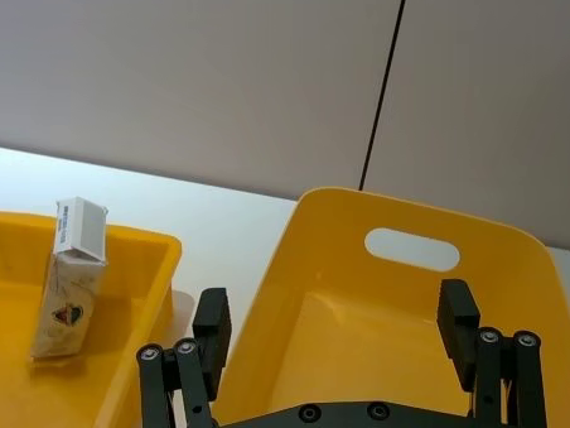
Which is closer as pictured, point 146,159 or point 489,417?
point 489,417

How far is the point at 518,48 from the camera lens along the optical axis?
431mm

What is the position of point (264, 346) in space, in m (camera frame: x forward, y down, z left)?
(0.352, 0.094, 0.014)

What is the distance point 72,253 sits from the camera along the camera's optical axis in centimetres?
33.1

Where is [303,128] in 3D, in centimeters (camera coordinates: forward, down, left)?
(53.2, -9.1, -2.0)

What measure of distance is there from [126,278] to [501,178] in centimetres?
38.6

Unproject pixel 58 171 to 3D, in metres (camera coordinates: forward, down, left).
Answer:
(0.569, -0.048, 0.252)

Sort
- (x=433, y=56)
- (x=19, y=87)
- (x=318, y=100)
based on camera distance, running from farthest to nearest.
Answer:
(x=19, y=87) → (x=318, y=100) → (x=433, y=56)

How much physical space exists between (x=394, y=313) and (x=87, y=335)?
265 mm

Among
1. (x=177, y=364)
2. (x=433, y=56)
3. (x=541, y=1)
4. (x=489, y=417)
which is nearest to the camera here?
(x=489, y=417)

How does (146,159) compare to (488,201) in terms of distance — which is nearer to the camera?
(488,201)

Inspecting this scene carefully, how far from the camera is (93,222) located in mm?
358

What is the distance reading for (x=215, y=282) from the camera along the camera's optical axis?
47.2 cm

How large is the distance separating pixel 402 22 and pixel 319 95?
10.8 centimetres

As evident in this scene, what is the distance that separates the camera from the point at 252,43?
19.18 inches

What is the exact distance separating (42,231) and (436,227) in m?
0.32

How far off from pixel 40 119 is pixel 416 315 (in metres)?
0.46

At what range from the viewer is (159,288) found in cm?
36.1

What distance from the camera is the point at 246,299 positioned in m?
0.46

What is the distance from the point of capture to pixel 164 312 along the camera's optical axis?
1.295ft

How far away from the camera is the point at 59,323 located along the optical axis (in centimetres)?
35.8

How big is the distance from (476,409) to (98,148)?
0.55 meters
